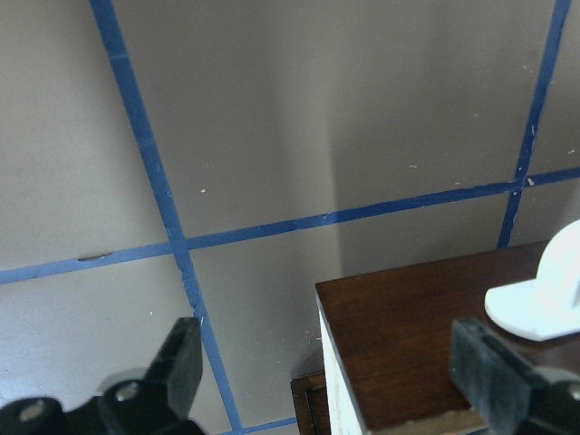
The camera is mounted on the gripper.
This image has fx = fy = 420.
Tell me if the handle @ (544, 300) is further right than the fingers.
Yes.
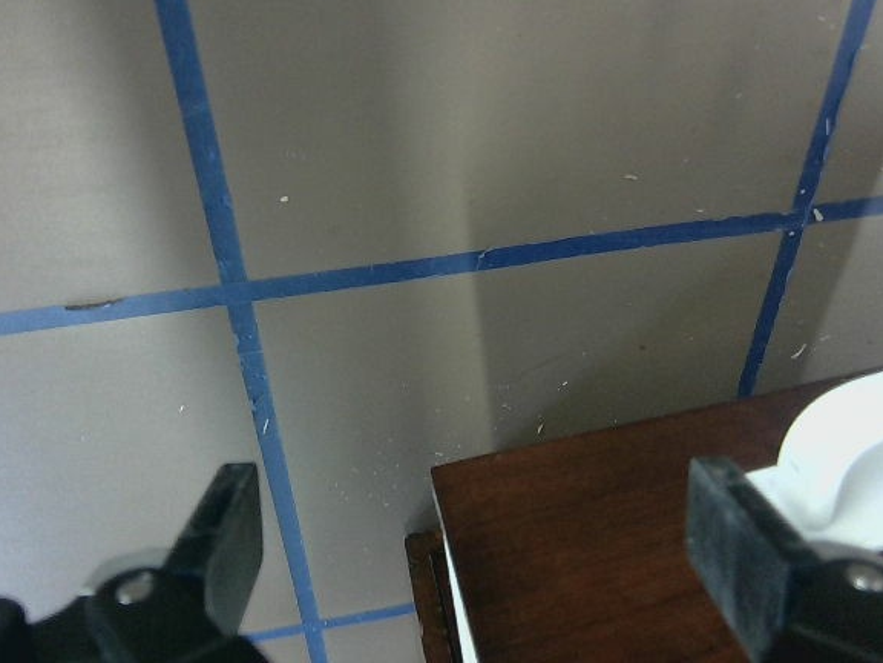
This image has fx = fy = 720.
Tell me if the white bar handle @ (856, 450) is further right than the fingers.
Yes.
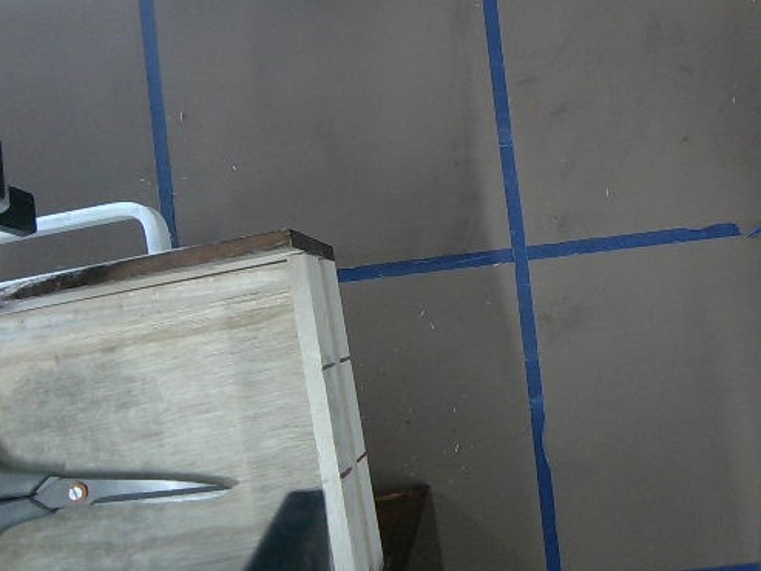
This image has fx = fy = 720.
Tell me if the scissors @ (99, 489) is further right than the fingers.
No.
